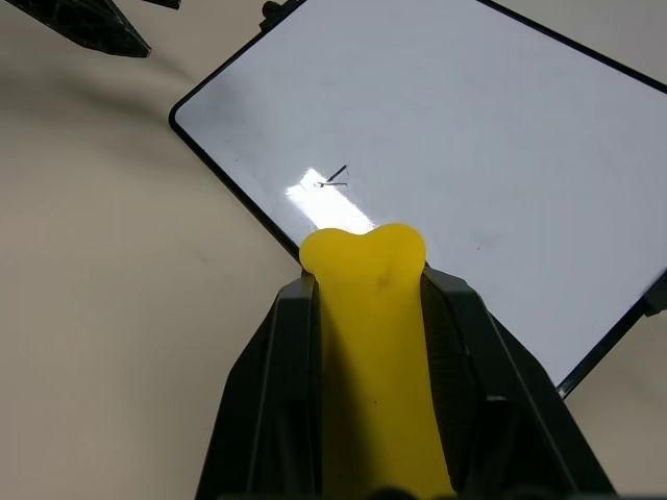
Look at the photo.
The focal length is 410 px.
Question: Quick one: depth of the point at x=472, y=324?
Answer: It's roughly 71 millimetres from the lens.

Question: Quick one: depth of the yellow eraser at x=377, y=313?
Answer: It's roughly 93 millimetres from the lens.

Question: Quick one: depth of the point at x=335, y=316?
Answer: It's roughly 94 millimetres from the lens.

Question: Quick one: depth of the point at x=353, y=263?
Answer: It's roughly 98 millimetres from the lens.

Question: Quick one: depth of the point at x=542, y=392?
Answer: It's roughly 62 millimetres from the lens.

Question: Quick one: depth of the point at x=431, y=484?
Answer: It's roughly 79 millimetres from the lens.

